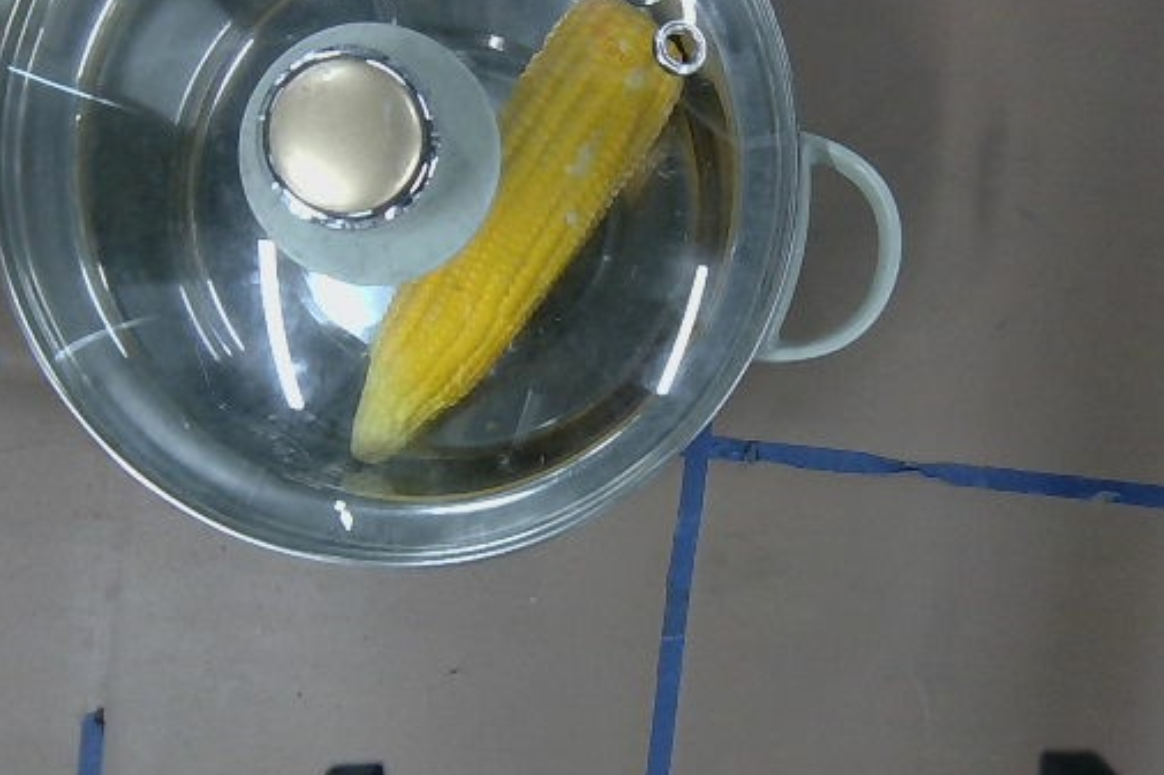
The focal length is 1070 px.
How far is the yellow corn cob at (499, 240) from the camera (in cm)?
36.6
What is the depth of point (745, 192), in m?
0.331
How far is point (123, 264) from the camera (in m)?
0.347
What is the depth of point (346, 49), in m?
0.264
